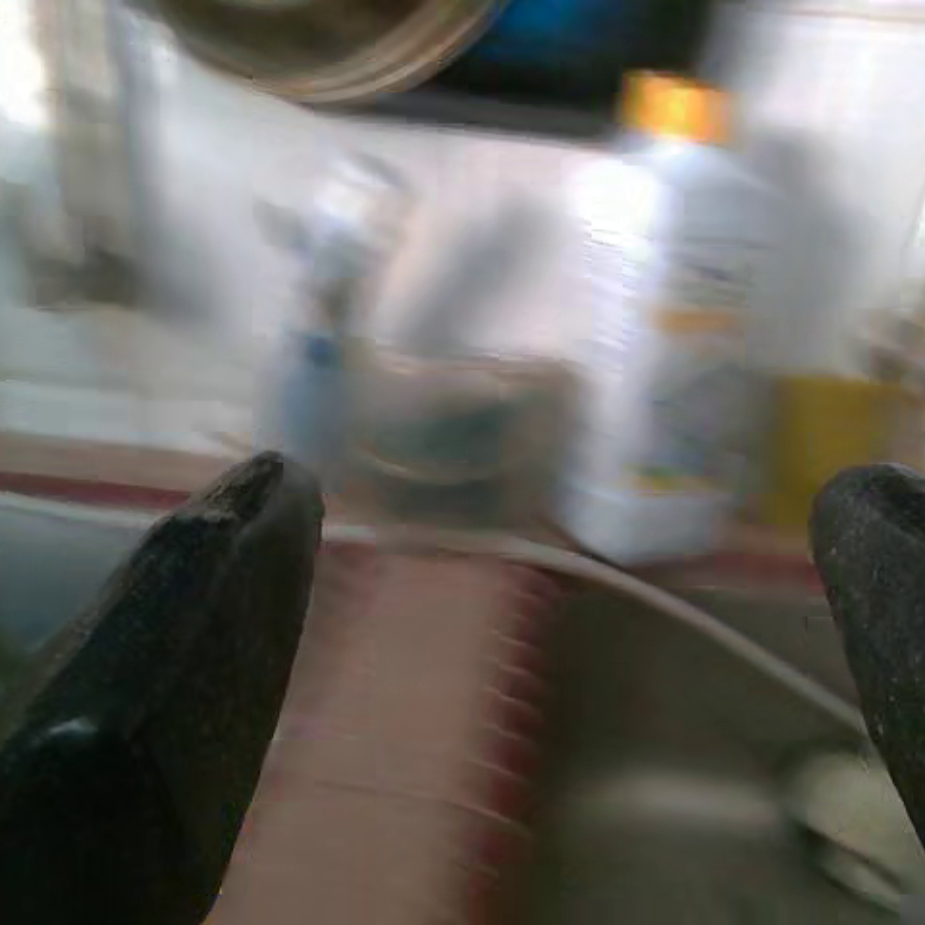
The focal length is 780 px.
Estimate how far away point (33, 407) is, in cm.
49.6
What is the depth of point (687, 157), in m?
0.339
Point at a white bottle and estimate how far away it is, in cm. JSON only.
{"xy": [677, 220], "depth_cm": 33.1}
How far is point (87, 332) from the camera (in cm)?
47.7
